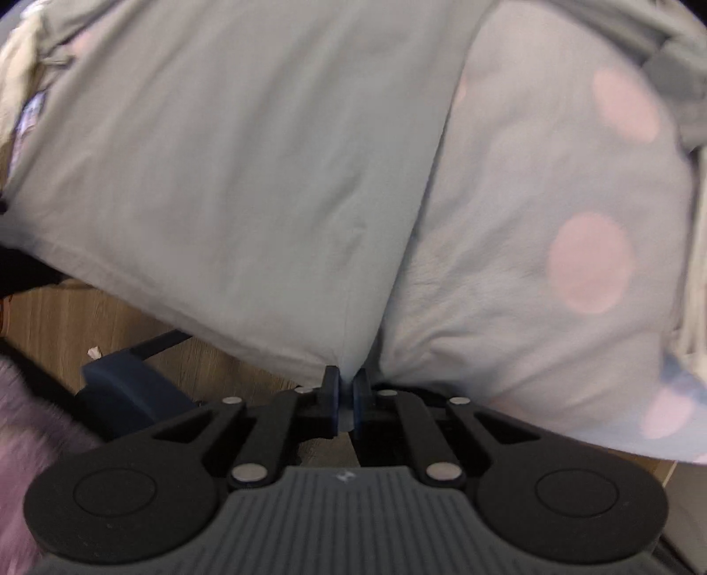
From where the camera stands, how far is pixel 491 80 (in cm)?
18.9

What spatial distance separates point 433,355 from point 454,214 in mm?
90

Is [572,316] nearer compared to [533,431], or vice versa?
[533,431]

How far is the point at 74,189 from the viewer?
243 mm

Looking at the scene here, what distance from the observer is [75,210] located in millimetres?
241

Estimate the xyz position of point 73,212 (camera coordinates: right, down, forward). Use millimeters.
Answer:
(-281, -87, 242)

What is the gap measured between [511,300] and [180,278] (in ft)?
0.763

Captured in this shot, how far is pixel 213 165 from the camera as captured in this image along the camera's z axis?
21.7 centimetres

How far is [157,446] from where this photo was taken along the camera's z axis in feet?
0.193

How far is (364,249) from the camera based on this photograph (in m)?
0.205

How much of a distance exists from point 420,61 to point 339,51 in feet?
0.203

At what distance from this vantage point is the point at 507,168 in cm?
19.1

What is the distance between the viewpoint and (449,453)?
0.063m

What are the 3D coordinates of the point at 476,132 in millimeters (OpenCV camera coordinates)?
(87, -113, 193)

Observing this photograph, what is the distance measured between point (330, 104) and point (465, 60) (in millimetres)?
111

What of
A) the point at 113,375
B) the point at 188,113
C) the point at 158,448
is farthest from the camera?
the point at 113,375

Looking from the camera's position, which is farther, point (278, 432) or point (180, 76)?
point (180, 76)

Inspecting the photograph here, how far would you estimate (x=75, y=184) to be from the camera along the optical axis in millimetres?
243

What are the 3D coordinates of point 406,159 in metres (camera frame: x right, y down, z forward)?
(0.038, -0.090, 0.199)

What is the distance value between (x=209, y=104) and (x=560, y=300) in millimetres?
300

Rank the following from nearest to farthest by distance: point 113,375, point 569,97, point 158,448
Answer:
1. point 158,448
2. point 569,97
3. point 113,375

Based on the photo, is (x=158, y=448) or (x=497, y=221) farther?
(x=497, y=221)

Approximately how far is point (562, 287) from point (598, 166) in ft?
0.331
